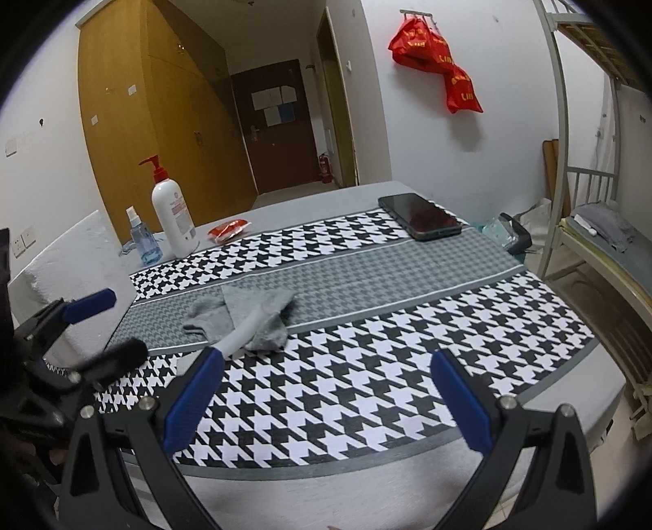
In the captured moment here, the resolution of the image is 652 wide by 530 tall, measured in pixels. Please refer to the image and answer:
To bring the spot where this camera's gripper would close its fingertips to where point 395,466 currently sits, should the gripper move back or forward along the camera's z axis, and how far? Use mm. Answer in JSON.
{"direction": "back", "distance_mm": 18}

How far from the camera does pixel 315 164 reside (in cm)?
359.1

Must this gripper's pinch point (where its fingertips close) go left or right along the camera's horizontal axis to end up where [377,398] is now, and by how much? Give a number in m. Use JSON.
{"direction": "right", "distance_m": 0.033}

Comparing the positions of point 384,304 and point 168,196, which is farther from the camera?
point 168,196

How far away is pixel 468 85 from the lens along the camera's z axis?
87.3cm

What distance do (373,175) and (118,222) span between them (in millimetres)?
1819

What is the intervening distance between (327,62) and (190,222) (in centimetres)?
263.6

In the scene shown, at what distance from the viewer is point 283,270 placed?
12.14 inches

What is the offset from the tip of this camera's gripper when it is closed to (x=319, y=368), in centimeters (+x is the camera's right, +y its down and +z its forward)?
(-0.6, 3.3, 5.3)

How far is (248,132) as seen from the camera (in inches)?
124.39

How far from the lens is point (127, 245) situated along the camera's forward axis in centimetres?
131.8

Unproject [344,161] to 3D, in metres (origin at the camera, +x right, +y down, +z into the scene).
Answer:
(0.197, -1.312, 2.605)

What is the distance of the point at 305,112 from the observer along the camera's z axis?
310.6cm

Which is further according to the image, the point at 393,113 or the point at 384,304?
the point at 393,113

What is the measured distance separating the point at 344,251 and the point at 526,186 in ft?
6.206

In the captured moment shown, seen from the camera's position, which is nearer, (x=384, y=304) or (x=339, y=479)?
(x=339, y=479)

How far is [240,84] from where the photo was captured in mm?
2701

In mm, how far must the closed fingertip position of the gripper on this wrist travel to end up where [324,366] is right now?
62

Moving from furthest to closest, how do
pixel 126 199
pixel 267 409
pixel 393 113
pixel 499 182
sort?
pixel 499 182, pixel 126 199, pixel 393 113, pixel 267 409

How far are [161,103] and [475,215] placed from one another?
86.70 inches

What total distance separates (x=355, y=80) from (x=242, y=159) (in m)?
2.243

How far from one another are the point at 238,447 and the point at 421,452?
118 millimetres

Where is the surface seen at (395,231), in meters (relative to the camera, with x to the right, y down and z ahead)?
(0.096, -0.065, 0.340)

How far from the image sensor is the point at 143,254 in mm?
414

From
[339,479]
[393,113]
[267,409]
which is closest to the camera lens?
[339,479]

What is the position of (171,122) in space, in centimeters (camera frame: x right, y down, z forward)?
(-104.2, -104.2, 119.6)

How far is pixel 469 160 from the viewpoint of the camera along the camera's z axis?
1216mm
